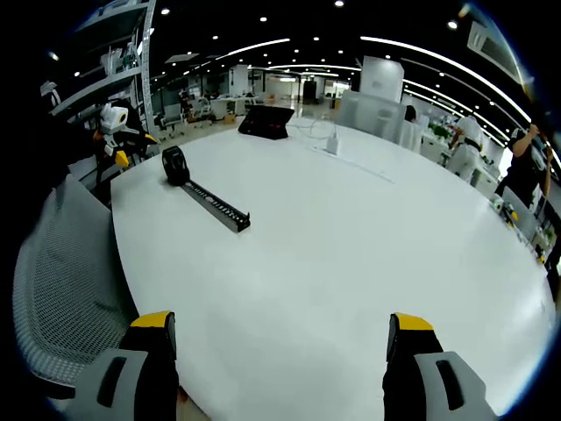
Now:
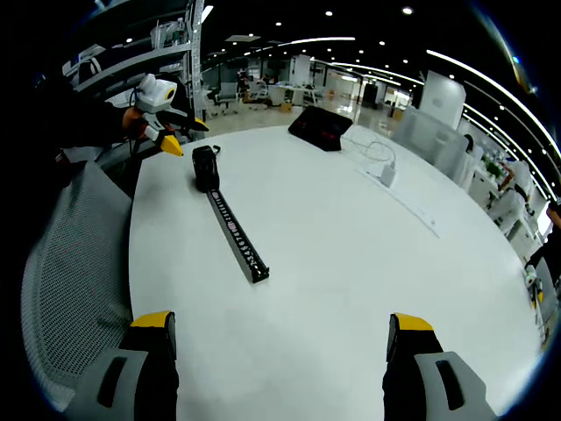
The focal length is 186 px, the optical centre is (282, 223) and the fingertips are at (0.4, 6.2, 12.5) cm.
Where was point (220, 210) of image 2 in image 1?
[196, 192]
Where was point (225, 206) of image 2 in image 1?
[199, 188]
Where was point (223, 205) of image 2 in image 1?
[198, 188]
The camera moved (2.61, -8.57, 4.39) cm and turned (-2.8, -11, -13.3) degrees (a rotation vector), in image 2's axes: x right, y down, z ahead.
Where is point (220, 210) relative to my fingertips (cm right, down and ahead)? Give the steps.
In image 1: (196, 192)
Lens distortion: too large to triangulate
Depth by eye ~ 31.7 cm
Right of the camera ~ -11.0 cm
Down from the camera ~ -2.5 cm
Offset = (right, down, depth) - fingertips = (-11.0, -2.5, 31.7) - (0.4, 6.2, 12.5) = (-11.4, -8.7, 19.2) cm
Would the fingertips close on that exact spot? no
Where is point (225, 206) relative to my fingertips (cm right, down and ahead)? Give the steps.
In image 1: (199, 188)
Lens distortion: too large to triangulate
Depth by eye ~ 32.2 cm
Right of the camera ~ -10.2 cm
Down from the camera ~ -3.1 cm
Offset = (right, down, depth) - fingertips = (-10.2, -3.1, 32.2) - (0.4, 6.2, 12.5) = (-10.6, -9.3, 19.7) cm
Would the fingertips close on that exact spot? no
